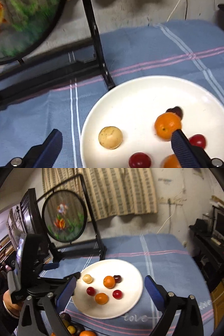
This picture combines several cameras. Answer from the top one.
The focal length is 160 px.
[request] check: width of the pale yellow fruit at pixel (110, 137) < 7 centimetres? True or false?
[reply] True
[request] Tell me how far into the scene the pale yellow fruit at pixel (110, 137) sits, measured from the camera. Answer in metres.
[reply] Approx. 0.231 metres
